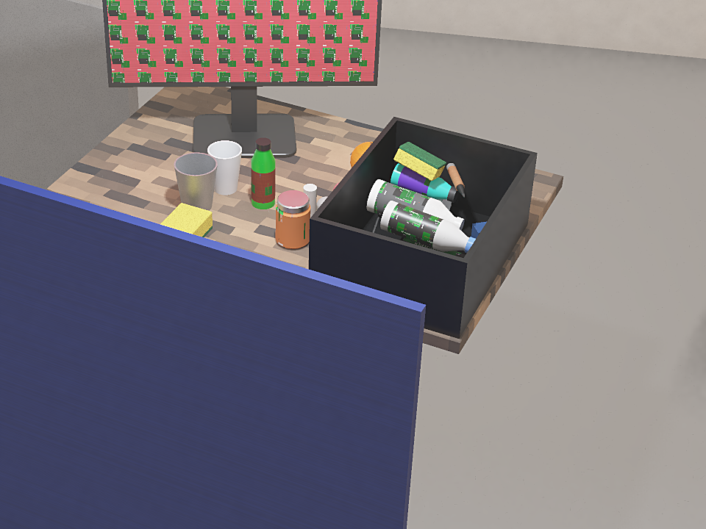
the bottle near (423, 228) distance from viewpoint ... 2.60 m
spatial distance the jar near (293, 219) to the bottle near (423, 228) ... 0.28 m
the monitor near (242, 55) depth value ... 2.98 m
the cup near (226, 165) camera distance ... 2.87 m
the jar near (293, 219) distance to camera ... 2.73 m
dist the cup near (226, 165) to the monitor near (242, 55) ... 0.26 m
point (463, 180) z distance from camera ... 2.86 m
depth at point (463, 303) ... 2.53 m
